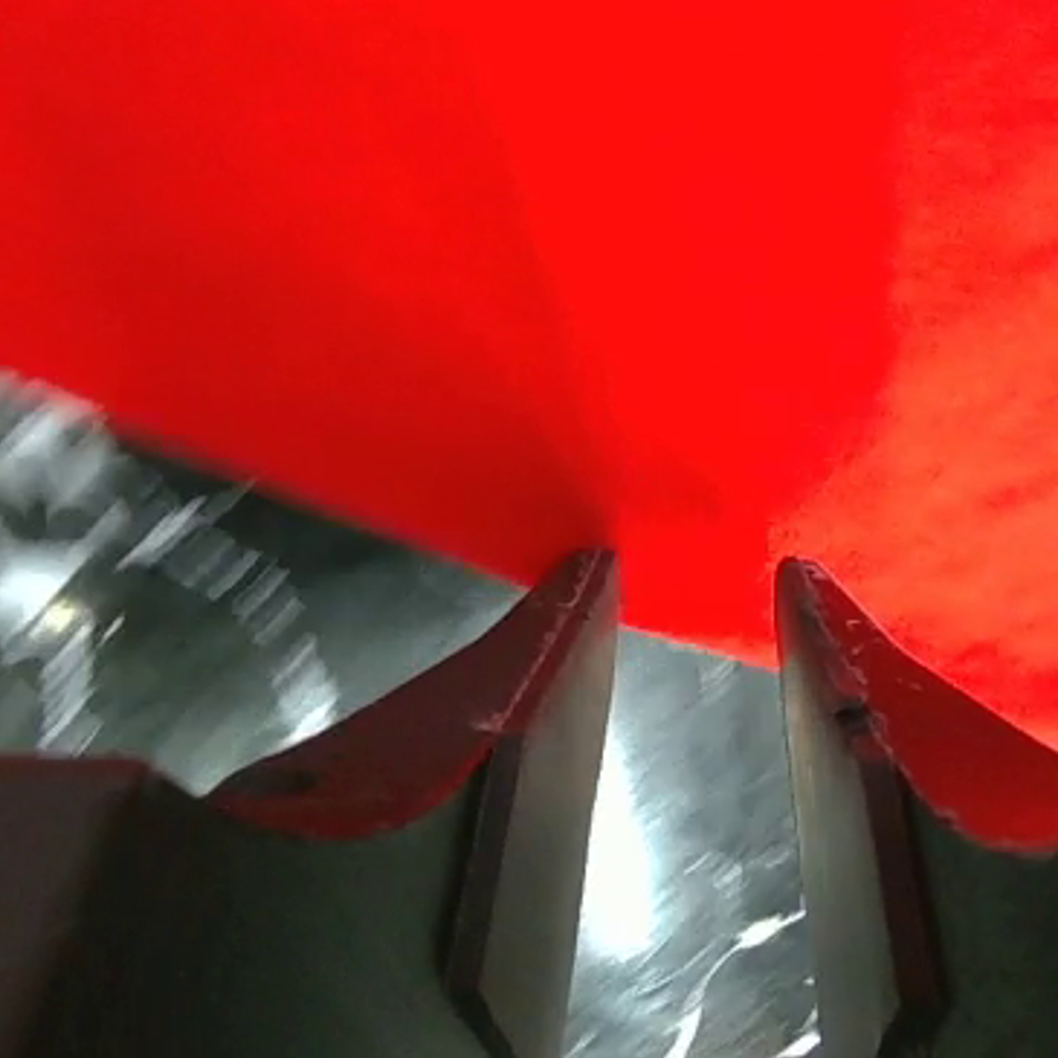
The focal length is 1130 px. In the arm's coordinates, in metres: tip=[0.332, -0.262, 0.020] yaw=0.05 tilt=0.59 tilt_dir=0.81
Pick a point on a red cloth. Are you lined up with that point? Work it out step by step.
Red cloth: pixel (1027, 186)
Spot straight below the gripper: (656, 555)
Error right in the picture ~ 0.053 m
Error up in the picture ~ 0.047 m
Picture right, in the arm's axes = (cos(yaw), sin(yaw)) = (cos(0.05), sin(0.05)) = (0.999, 0.050)
Picture up, in the arm's axes = (-sin(yaw), cos(yaw)) = (-0.050, 0.999)
Move = error right * picture right + error up * picture up = 0.053 * (0.999, 0.050) + 0.047 * (-0.050, 0.999) = (0.051, 0.050) m
Goal = tip + move = (0.332, -0.262) + (0.051, 0.050) = (0.383, -0.212) m
Distance to move = sqrt(0.051**2 + 0.050**2) = 0.071 m
Lined up (within 0.02 m)? 0.071 >= 0.02, so no
